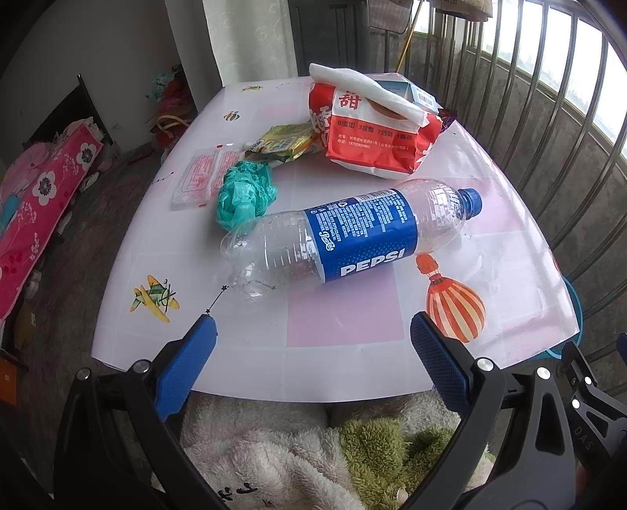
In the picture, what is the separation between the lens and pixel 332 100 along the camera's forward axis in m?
0.232

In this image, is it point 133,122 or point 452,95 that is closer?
point 452,95

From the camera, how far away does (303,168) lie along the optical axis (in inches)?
11.84

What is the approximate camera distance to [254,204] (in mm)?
213

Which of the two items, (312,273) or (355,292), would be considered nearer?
(312,273)

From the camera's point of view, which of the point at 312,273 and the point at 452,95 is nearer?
the point at 312,273

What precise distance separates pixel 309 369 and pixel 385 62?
1.797 meters

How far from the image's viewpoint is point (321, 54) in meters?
0.777

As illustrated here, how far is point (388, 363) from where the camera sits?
0.164 meters

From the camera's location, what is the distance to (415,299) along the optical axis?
19.1 centimetres

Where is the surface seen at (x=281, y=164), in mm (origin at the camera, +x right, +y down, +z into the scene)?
(-44, -117, 310)

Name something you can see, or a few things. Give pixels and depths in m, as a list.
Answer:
- empty Pepsi bottle (345, 232): 0.163 m
- red-and-white food bag (376, 130): 0.248 m
- pink-and-white table (345, 326): 0.184 m
- yellow wrapper (284, 143): 0.263 m
- crumpled green bag (245, 194): 0.202 m
- flat pink packet (198, 179): 0.307 m

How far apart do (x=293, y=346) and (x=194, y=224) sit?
184 mm

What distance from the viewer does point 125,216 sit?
1130mm

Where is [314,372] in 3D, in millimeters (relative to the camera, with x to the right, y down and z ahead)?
(0, 92, 165)

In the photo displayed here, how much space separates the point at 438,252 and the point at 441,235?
0.031 m

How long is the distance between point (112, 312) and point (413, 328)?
0.300 metres

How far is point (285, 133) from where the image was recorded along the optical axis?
29.7 cm
